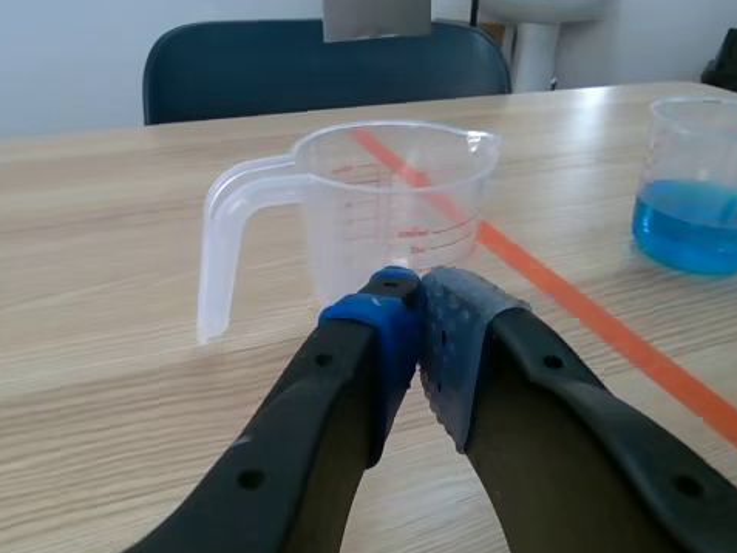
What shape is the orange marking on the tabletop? A long straight strip
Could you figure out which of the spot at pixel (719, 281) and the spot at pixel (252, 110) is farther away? spot at pixel (252, 110)
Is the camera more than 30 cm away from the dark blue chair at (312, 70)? Yep
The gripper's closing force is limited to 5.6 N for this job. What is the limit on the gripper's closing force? 5.6 N
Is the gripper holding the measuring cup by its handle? No, it isn't
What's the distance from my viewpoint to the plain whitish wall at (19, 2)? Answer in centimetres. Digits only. 88.9
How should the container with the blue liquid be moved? Slowly and upright, to avoid spilling
